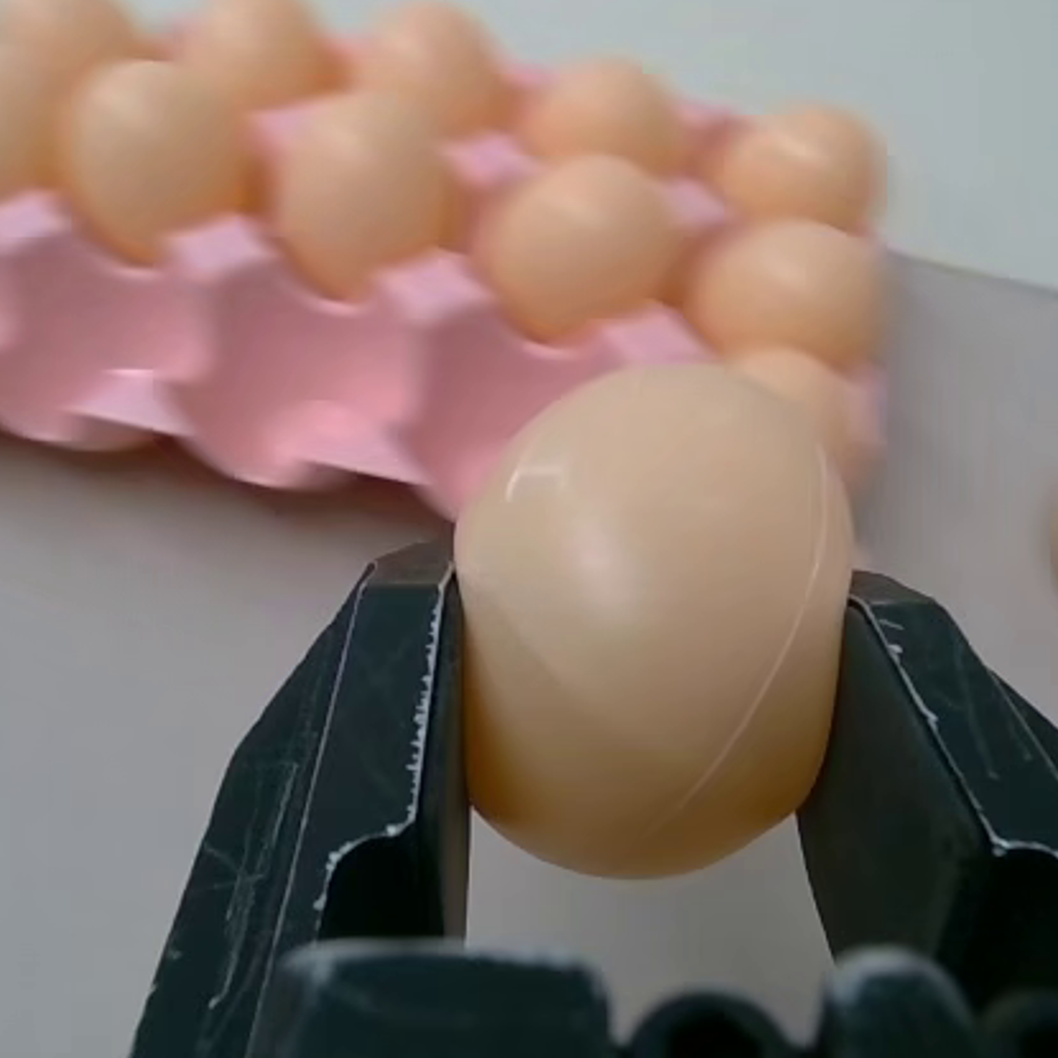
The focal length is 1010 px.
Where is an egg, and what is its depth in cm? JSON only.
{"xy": [653, 546], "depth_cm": 7.8}
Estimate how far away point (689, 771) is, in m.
0.077
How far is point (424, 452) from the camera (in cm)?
19.7
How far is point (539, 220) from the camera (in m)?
0.214
